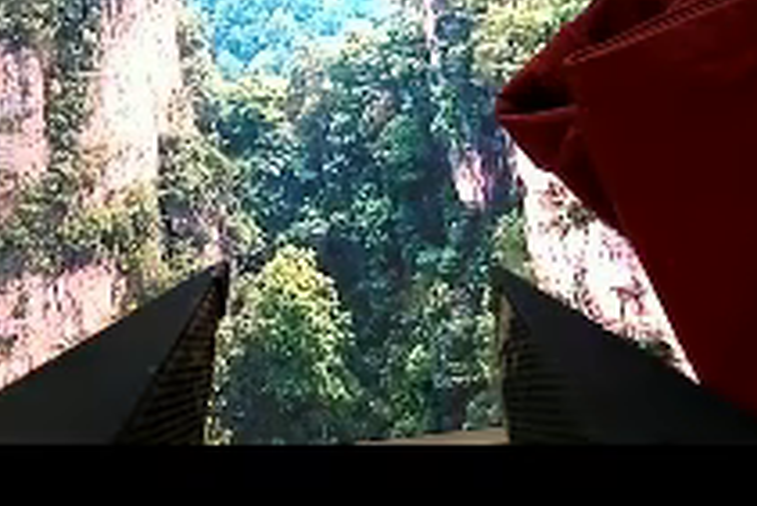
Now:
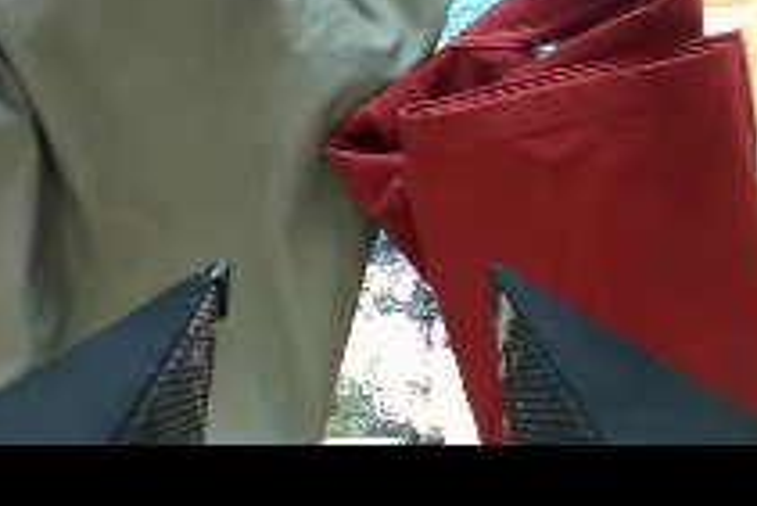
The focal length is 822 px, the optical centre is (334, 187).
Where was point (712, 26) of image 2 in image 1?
out of view
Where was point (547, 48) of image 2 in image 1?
out of view
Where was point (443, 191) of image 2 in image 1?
[620, 133]
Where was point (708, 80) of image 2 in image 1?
out of view
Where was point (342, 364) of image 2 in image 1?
hidden
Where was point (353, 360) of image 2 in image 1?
hidden
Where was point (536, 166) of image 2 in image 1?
[717, 90]
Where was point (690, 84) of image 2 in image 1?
out of view
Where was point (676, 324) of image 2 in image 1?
out of view
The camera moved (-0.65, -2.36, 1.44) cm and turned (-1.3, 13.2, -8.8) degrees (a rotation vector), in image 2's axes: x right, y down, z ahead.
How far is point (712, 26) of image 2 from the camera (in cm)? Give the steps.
In image 1: out of view, so can't triangulate
Estimated depth ~ 41.0 cm
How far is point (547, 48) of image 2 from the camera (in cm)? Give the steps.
In image 1: out of view, so can't triangulate
Estimated depth ~ 43.9 cm
